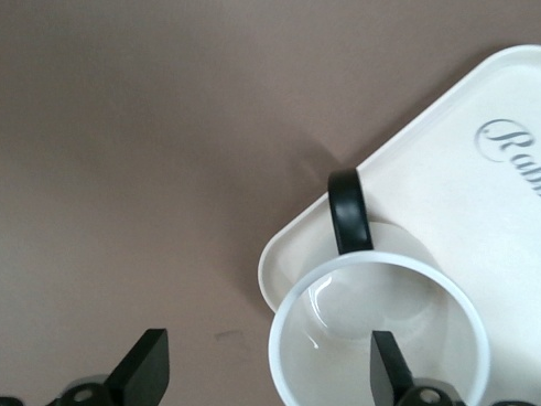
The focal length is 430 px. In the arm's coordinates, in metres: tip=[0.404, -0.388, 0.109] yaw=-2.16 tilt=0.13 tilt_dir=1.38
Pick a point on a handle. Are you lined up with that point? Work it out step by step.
Handle: at (349, 216)
Going straight down, the gripper lands at: (279, 331)
Offset right in the image: about 0.031 m
Offset up in the image: about 0.049 m
Image right, in the arm's axes = (cos(yaw), sin(yaw)) = (cos(-2.16), sin(-2.16)) = (-0.556, -0.831)
Image up, in the arm's axes = (-sin(yaw), cos(yaw)) = (0.831, -0.556)
Move = offset right * image right + offset up * image up = 0.031 * (-0.556, -0.831) + 0.049 * (0.831, -0.556) = (0.023, -0.053) m
New position = tip + move = (0.404, -0.388) + (0.023, -0.053) = (0.427, -0.441) m
Length of the move = sqrt(0.023^2 + (-0.053)^2) = 0.058 m
Lined up (within 0.02 m)? 0.058 >= 0.02, so no
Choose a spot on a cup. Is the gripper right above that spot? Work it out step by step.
Cup: at (383, 282)
Going straight down, the gripper lands at: (279, 331)
Offset right in the image: about 0.053 m
Offset up in the image: about -0.005 m (measured parallel to the ground, though from here the point appears above the landing spot)
Image right, in the arm's axes = (cos(yaw), sin(yaw)) = (cos(-2.16), sin(-2.16)) = (-0.556, -0.831)
Image up, in the arm's axes = (-sin(yaw), cos(yaw)) = (0.831, -0.556)
Move = offset right * image right + offset up * image up = 0.053 * (-0.556, -0.831) + (-0.005) * (0.831, -0.556) = (-0.034, -0.041) m
New position = tip + move = (0.404, -0.388) + (-0.034, -0.041) = (0.370, -0.429) m
Length of the move = sqrt((-0.034)^2 + (-0.041)^2) = 0.053 m
Lined up (within 0.02 m)? 0.053 >= 0.02, so no
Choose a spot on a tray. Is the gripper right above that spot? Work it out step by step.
Tray: at (516, 177)
Going straight down, the gripper lands at: (279, 331)
Offset right in the image: about 0.127 m
Offset up in the image: about 0.060 m
Image right, in the arm's axes = (cos(yaw), sin(yaw)) = (cos(-2.16), sin(-2.16)) = (-0.556, -0.831)
Image up, in the arm's axes = (-sin(yaw), cos(yaw)) = (0.831, -0.556)
Move = offset right * image right + offset up * image up = 0.127 * (-0.556, -0.831) + 0.060 * (0.831, -0.556) = (-0.021, -0.139) m
New position = tip + move = (0.404, -0.388) + (-0.021, -0.139) = (0.383, -0.527) m
Length of the move = sqrt((-0.021)^2 + (-0.139)^2) = 0.141 m
Lined up (within 0.02 m)? 0.141 >= 0.02, so no
